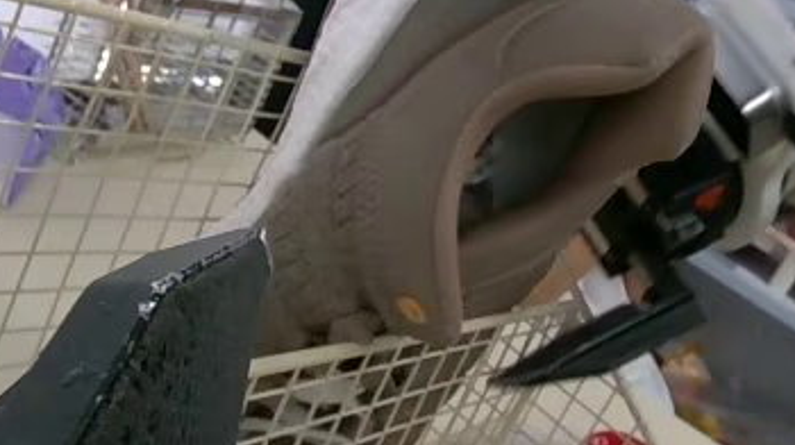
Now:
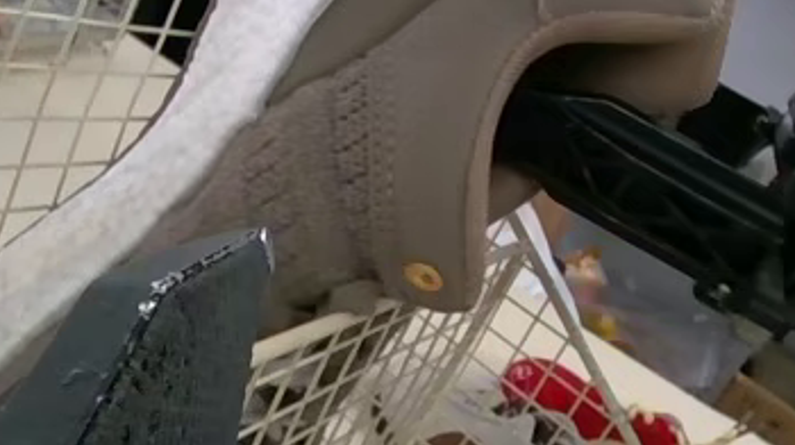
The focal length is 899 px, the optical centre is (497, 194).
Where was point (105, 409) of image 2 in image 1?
on the gripper
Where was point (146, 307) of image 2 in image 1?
on the gripper
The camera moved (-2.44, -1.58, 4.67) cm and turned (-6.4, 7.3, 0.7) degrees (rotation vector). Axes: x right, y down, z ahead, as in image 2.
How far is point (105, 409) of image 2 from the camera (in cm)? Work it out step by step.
Same point in image 1: it moves with the camera, so can't triangulate
Depth by eye ≈ 6.3 cm
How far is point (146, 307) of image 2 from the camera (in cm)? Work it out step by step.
Same point in image 1: it moves with the camera, so can't triangulate
Depth by eye ≈ 7.3 cm
